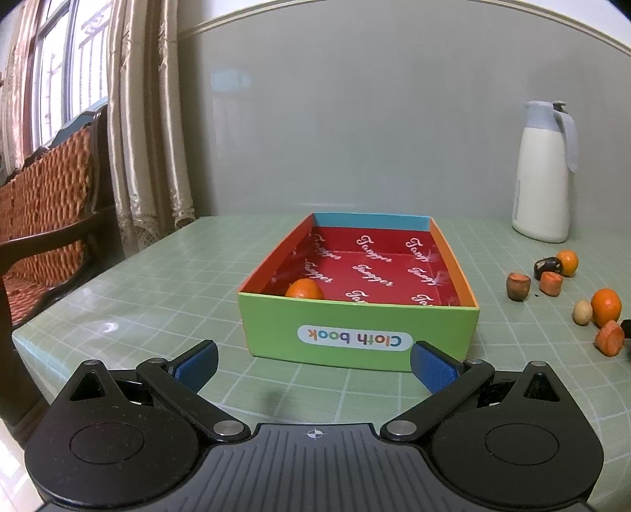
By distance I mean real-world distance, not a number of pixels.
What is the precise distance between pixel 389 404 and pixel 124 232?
716 millimetres

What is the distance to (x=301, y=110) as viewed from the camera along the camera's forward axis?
575 millimetres

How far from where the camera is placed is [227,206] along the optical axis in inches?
28.15

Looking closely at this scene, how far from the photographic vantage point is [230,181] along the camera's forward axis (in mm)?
686

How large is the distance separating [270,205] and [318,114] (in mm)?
239

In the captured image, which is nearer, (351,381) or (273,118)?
(351,381)

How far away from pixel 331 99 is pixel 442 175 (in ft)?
0.926

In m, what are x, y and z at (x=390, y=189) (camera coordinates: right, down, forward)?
(0.160, -0.176, 0.591)

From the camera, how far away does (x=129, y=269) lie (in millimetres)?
394

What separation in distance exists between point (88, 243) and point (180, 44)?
60.4 centimetres

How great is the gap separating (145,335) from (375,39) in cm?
65.8

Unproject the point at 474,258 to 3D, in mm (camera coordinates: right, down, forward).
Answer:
(226, -20, 374)

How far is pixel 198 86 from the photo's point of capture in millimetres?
602

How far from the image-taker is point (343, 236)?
402 millimetres

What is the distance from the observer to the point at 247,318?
0.204 m

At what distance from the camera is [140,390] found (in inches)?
3.14

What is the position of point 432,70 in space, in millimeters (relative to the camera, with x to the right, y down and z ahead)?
(241, -412, 462)

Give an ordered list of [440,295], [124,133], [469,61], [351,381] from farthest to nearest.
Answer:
[124,133] → [469,61] → [440,295] → [351,381]

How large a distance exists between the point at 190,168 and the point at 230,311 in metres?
0.568

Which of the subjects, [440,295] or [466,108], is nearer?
[440,295]

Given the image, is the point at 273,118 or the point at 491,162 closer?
the point at 491,162

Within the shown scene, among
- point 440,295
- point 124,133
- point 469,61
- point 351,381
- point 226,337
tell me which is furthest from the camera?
point 124,133

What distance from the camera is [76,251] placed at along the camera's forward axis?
64.6cm
